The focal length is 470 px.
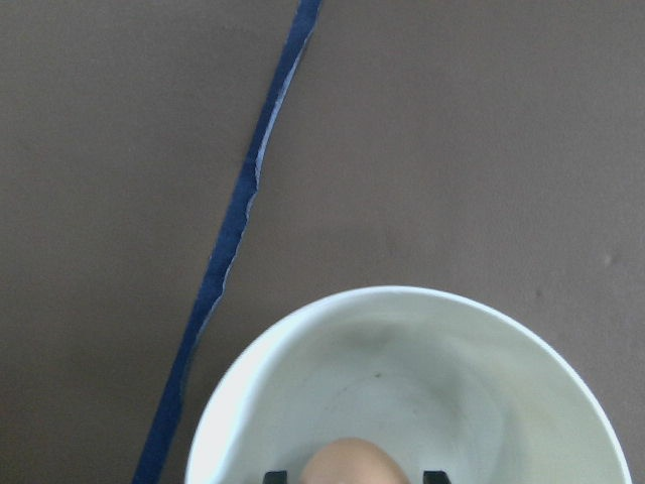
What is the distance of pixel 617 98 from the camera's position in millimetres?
182

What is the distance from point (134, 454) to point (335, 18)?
19.8 cm

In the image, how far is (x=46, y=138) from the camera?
0.689 feet

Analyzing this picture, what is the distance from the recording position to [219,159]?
7.82 inches

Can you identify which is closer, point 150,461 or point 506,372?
point 506,372

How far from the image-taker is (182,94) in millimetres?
205

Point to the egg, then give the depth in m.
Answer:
(347, 462), 0.163 m

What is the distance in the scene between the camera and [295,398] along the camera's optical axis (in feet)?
0.572

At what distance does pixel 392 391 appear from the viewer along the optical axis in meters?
0.174

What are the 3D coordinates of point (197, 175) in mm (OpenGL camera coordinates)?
(-53, 29, -199)

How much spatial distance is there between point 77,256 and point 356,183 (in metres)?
0.123

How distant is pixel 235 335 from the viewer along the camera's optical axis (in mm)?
187

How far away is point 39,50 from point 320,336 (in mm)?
186

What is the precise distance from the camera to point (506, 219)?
18.1cm

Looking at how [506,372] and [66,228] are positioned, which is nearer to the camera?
[506,372]

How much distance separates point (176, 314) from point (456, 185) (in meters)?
0.124

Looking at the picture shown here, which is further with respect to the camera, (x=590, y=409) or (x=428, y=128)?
(x=428, y=128)

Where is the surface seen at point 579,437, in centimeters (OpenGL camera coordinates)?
(7.7, -5.8, -14.0)
